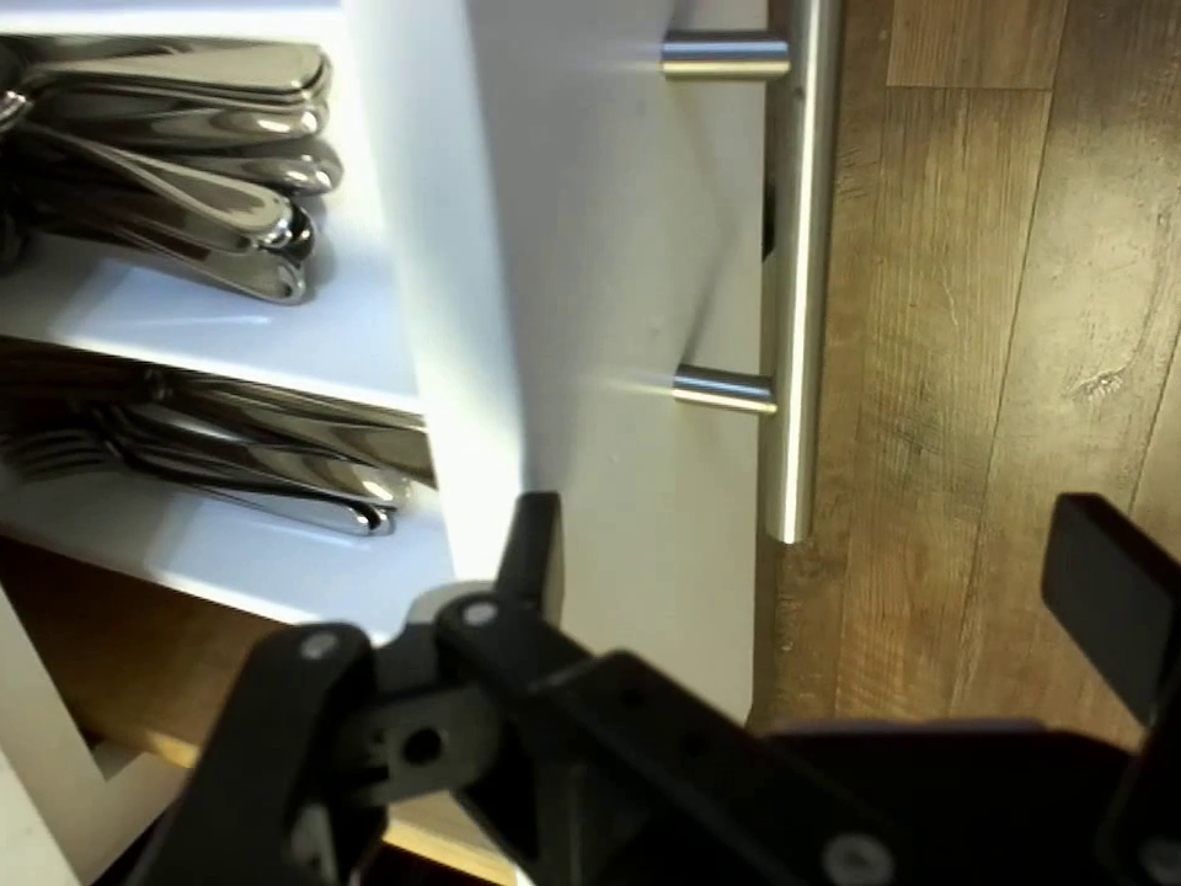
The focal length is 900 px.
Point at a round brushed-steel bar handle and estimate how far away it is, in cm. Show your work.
Position in the image: (704, 53)
Edge pixels: (662, 55), (790, 57)
Size in pixels = √((790 − 662)² + (57 − 55)²) = 128 px
Physical size ≈ 2.5 cm
Distance = focal length × physical size ÷ size in pixels = 900 × 2.5 ÷ 128 = 17.6 cm
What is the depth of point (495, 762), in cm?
11.7
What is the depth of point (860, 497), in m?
1.13
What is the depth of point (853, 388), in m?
1.07
